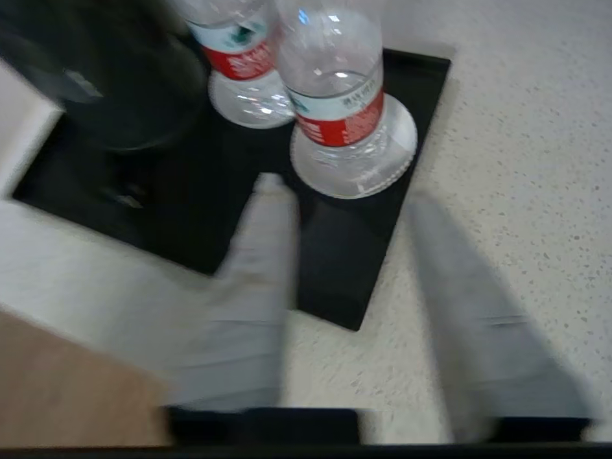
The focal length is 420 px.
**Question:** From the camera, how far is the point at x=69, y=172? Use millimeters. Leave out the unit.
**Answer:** 399

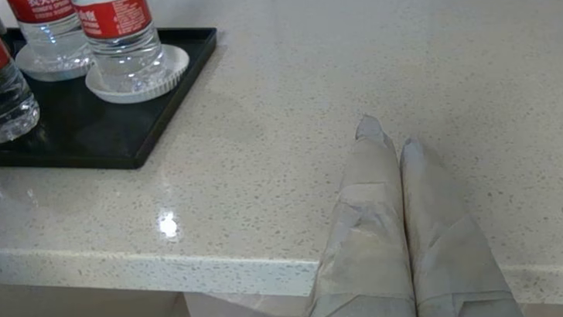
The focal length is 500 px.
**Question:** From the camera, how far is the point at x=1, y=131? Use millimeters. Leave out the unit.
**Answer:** 481

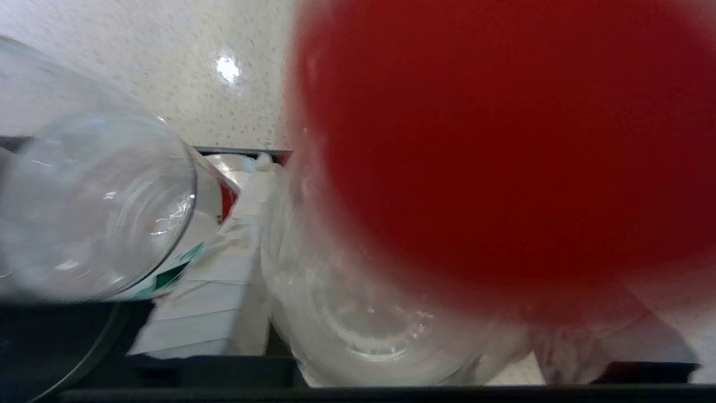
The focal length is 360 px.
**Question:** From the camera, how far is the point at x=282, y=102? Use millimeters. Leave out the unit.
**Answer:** 269

